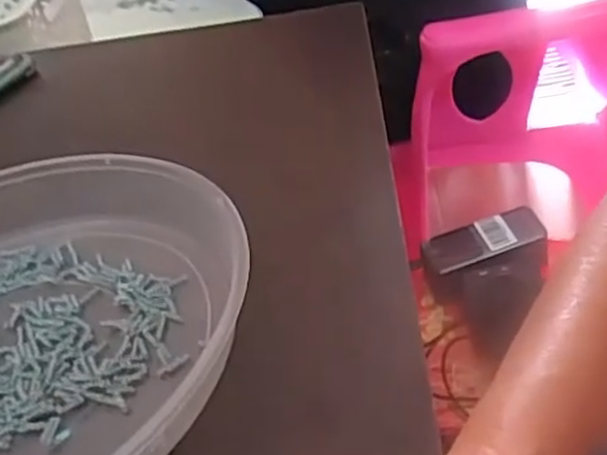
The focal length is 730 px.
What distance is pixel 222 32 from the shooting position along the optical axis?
623 millimetres

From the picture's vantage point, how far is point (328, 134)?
51.2 centimetres

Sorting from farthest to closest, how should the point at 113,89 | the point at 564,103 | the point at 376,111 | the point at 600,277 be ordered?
1. the point at 564,103
2. the point at 113,89
3. the point at 376,111
4. the point at 600,277

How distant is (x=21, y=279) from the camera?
43.6 centimetres

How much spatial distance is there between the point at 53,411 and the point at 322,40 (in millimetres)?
345

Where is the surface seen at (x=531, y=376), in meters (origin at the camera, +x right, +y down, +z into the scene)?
(0.079, 0.051, 0.243)

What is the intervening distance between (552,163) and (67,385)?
2.734 ft

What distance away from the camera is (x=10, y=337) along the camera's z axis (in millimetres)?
404

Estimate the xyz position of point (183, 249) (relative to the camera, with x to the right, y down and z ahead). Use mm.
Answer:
(-61, 11, 422)

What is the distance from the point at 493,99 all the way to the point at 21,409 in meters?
0.69

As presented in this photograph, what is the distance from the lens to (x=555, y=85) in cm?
113.8

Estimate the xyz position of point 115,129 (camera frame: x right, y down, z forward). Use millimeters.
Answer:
(-132, -74, 575)

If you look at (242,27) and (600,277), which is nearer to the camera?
(600,277)

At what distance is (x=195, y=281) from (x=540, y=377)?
212 millimetres

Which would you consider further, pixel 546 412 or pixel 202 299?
pixel 202 299

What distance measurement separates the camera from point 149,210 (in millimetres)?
453

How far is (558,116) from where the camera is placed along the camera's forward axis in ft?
3.20

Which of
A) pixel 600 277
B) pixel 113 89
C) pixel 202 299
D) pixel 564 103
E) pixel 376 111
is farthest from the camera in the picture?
pixel 564 103

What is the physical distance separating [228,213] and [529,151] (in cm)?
72.4

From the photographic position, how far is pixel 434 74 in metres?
0.83

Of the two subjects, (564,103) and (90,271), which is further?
(564,103)

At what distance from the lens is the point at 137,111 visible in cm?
58.1

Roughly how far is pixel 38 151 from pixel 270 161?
0.611ft
